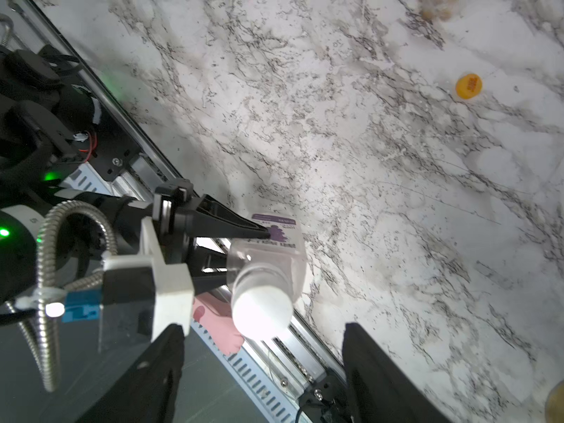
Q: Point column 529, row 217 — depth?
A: Roughly 0.354 m from the viewpoint.
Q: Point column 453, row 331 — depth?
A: Roughly 0.365 m from the viewpoint.
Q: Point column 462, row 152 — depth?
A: Roughly 0.347 m from the viewpoint.
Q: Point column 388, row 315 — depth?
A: Roughly 0.362 m from the viewpoint.
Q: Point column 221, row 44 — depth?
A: Roughly 0.329 m from the viewpoint.
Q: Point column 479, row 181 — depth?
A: Roughly 0.349 m from the viewpoint.
